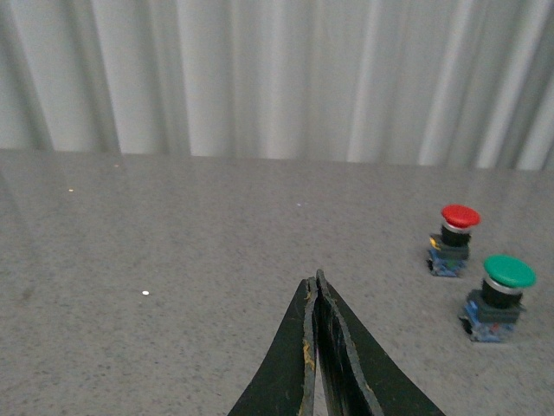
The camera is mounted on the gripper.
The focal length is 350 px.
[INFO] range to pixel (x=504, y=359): 29.0 centimetres
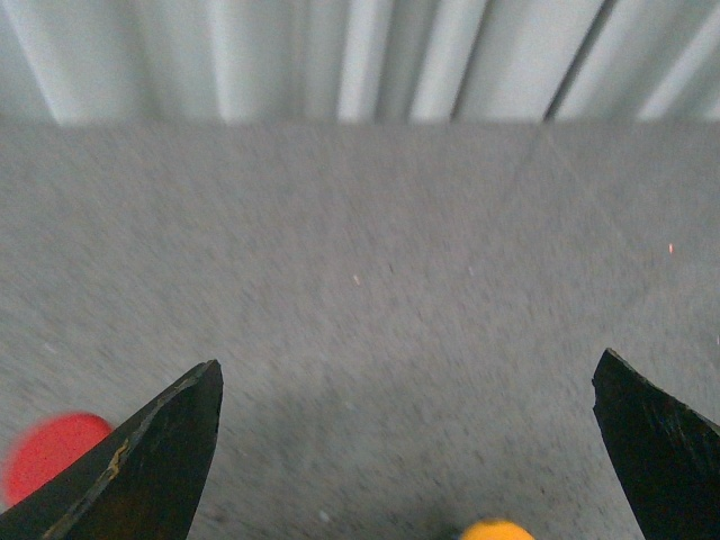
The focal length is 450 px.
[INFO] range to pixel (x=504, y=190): 42.2 centimetres
